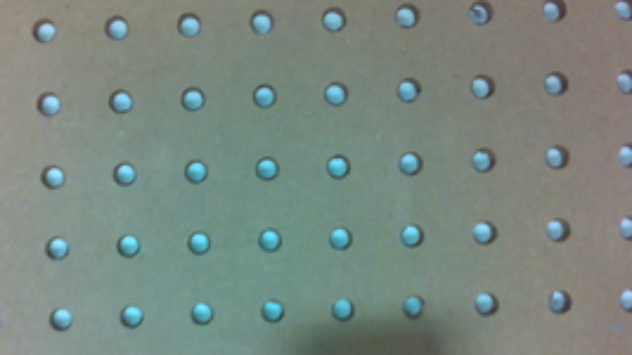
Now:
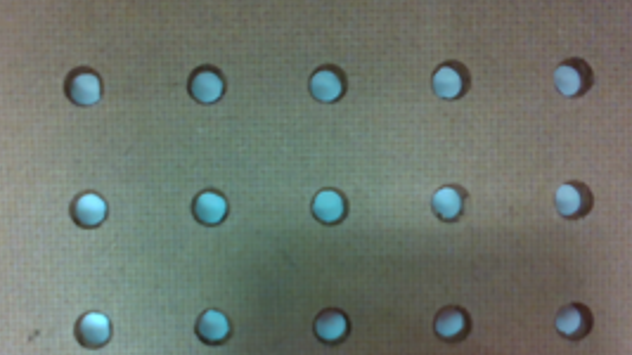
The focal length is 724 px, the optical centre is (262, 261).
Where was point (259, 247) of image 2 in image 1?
[301, 334]
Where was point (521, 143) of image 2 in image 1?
[455, 272]
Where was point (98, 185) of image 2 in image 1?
[207, 300]
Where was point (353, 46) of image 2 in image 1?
[355, 217]
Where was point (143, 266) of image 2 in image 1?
[234, 346]
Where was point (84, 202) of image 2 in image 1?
[198, 309]
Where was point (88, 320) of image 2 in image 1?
out of view
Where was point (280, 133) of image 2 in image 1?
[313, 268]
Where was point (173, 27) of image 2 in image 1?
[250, 208]
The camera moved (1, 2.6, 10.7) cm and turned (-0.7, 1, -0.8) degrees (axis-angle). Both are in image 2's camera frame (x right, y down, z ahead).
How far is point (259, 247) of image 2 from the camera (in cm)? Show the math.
Match in image 1: (301, 334)
Lens distortion: small
Without the rotation = (301, 334) rotated by (0.7, -1, 0.8) degrees = (287, 325)
Parallax in y = 325 - 247 = 78 px
Pixels from centre = 325 - 261 = 64 px
Depth = (focal length * move down - pixels from centre * move ahead) / parallax = (724 * 2.6 - 64 * 10.7) / 78 = (1882.4 - 684.8) / 78 = 1197.6 / 78 = 15.4 cm
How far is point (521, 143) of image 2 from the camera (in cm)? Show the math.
Match in image 1: (455, 272)
Lens distortion: small
Without the rotation = (455, 272) rotated by (0.7, -1, 0.8) degrees = (441, 266)
Parallax in y = 266 - 143 = 123 px
Pixels from centre = 266 - 261 = 5 px
Depth = (focal length * move down - pixels from centre * move ahead) / parallax = (724 * 2.6 - 5 * 10.7) / 123 = (1882.4 - 53.5) / 123 = 1828.9 / 123 = 14.9 cm
